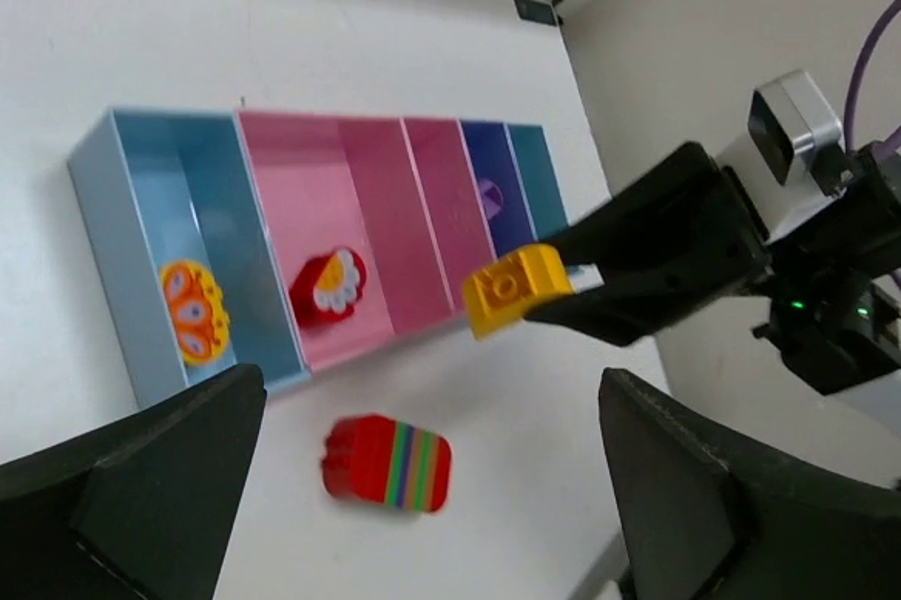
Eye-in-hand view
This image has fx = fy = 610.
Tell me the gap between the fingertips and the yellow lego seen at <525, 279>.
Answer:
19.3 cm
